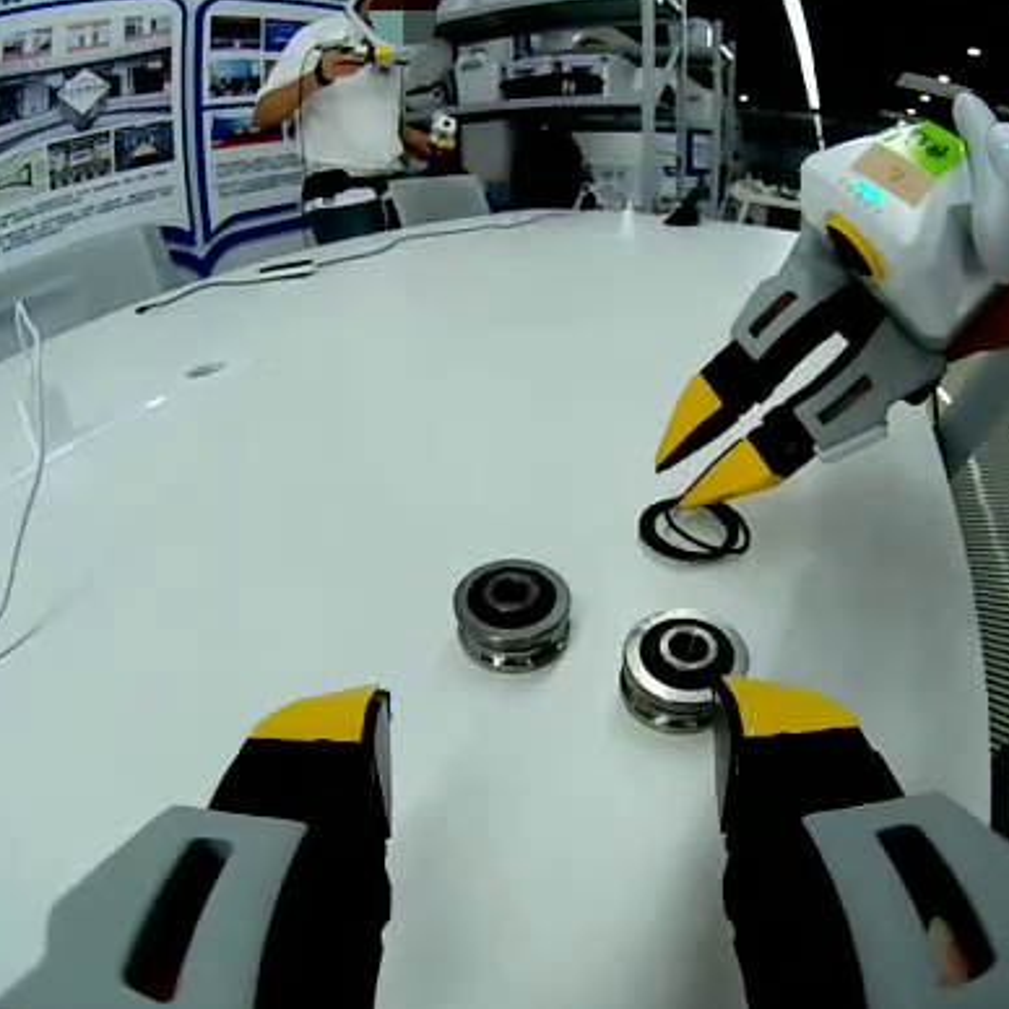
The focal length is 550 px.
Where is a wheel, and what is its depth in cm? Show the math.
Location: (511, 612)
Edge pixels: (456, 615), (568, 615)
Size in pixels = 568 - 456 = 112 px
Physical size ≈ 3.8 cm
Depth = focal length × physical size / size in pixels = 550 × 3.8 / 112 = 18.7 cm
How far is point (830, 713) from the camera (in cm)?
8.5
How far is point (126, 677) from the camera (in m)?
0.157
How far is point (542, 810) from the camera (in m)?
0.133
